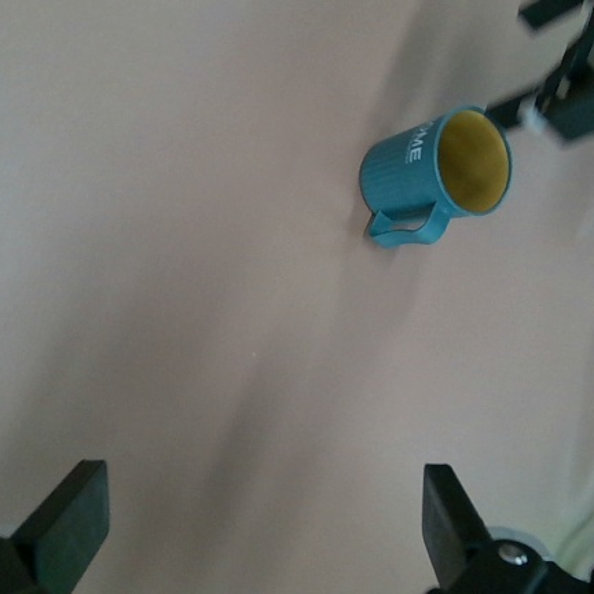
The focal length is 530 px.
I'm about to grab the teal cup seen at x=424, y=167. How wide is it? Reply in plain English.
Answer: The teal cup seen at x=424, y=167 is roughly 7.6 cm across.
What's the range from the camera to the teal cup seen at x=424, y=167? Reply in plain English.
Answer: The photo places the teal cup seen at x=424, y=167 at a depth of 38.5 cm.
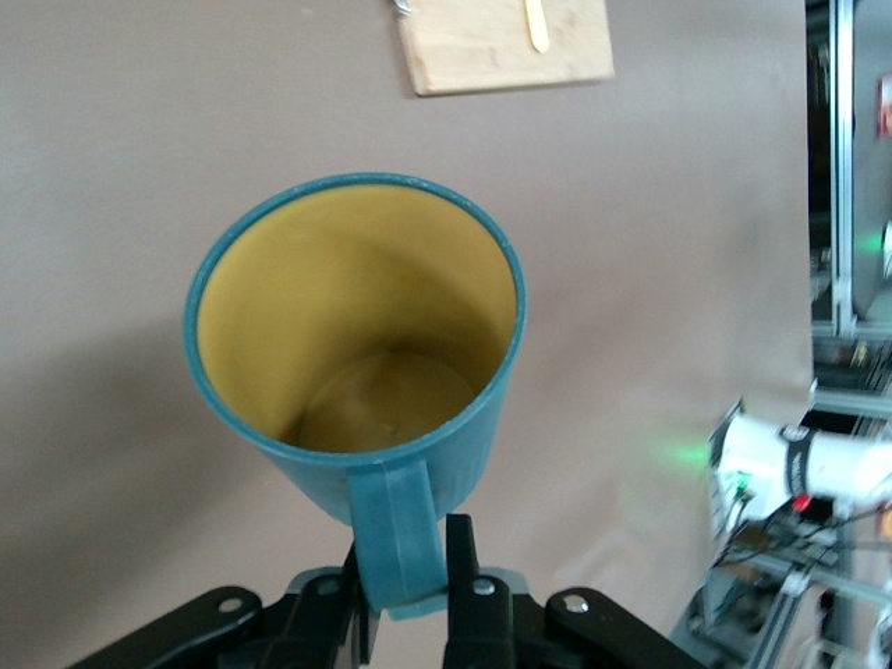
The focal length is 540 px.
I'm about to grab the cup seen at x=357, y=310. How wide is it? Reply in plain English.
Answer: The cup seen at x=357, y=310 is roughly 7.2 cm across.
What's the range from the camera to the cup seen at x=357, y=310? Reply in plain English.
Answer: The photo places the cup seen at x=357, y=310 at a depth of 18.7 cm.
